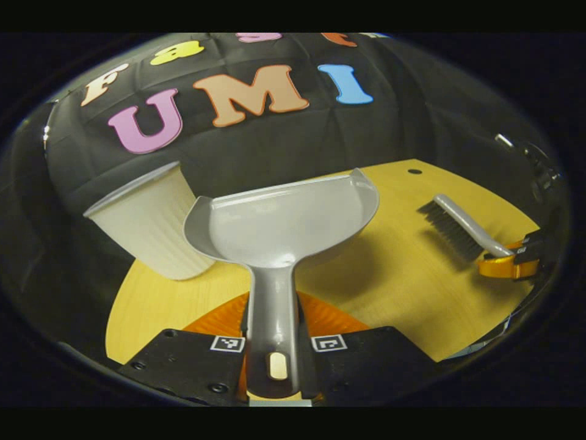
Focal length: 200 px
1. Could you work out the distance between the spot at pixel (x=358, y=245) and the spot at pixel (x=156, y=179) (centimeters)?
Close to 34.5cm.
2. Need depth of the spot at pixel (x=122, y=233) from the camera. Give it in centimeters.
I'd estimate 19.9cm.
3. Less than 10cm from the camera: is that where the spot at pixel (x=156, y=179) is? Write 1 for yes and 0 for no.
0
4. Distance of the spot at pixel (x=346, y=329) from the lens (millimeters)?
The spot at pixel (x=346, y=329) sits about 84mm away.
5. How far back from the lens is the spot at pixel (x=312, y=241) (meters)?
The depth is 0.186m.
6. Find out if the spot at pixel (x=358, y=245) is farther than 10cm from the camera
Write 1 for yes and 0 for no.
1
